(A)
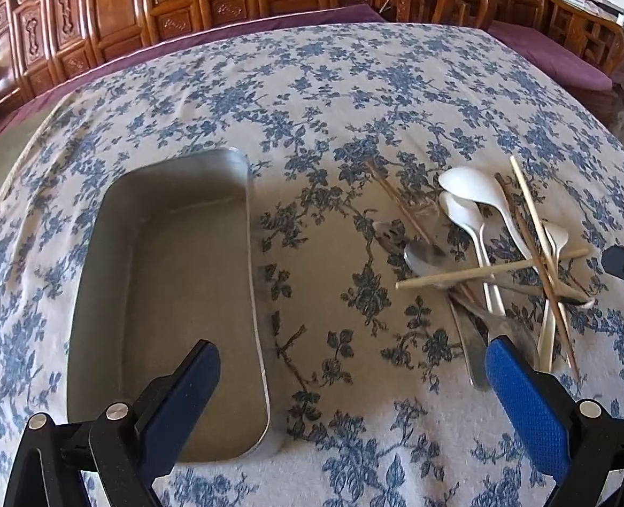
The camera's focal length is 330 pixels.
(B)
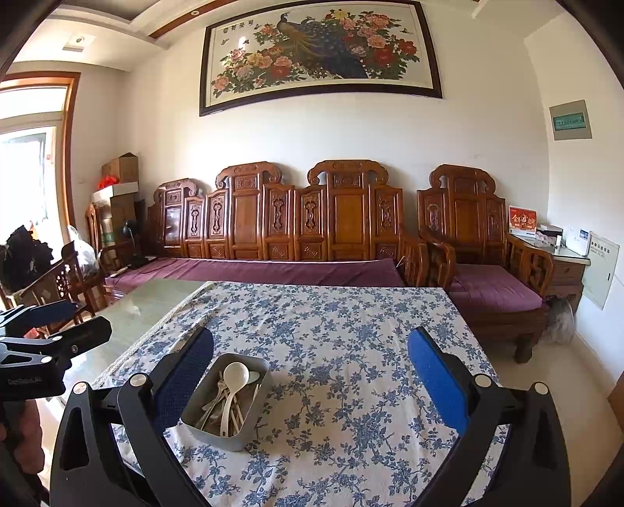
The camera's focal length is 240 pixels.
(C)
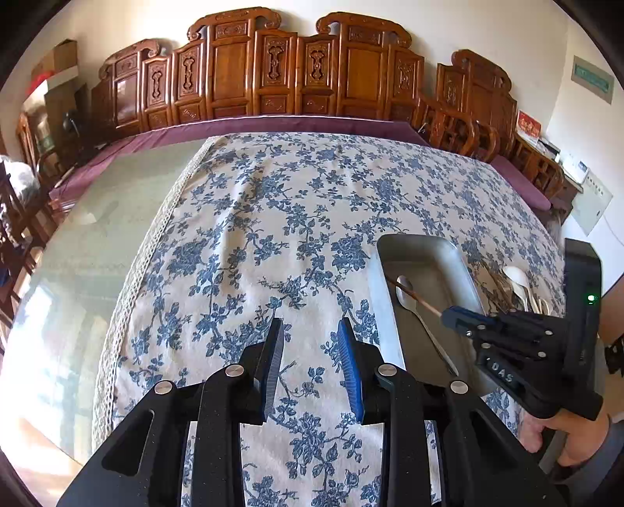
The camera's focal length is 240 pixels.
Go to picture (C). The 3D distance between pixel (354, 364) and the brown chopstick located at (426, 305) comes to 228 millimetres.
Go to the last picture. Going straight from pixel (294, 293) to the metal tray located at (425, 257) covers 190 millimetres.
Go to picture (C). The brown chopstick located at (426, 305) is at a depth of 275 millimetres.
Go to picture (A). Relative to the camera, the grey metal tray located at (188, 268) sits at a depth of 239 millimetres.
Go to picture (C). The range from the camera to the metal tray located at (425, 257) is 316 millimetres.
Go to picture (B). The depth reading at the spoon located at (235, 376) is 441 millimetres.
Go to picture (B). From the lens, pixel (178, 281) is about 1021 millimetres away.
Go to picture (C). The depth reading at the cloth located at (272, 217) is 371 millimetres.
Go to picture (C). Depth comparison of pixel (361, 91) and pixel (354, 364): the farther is pixel (361, 91).
